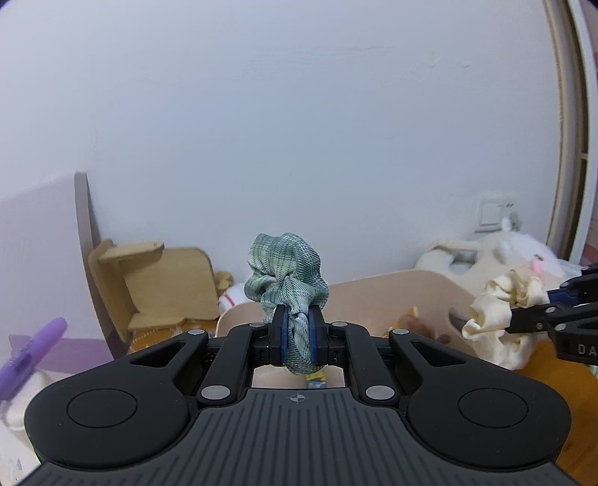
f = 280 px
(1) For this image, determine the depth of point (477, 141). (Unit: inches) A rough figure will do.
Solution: 19 inches
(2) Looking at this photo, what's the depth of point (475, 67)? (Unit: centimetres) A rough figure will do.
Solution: 41 centimetres
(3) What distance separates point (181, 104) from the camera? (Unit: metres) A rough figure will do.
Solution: 0.38 metres
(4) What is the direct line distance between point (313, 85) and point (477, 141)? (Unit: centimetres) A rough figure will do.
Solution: 36 centimetres
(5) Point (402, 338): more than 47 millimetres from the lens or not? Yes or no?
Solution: yes
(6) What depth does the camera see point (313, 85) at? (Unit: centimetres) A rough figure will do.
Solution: 40 centimetres
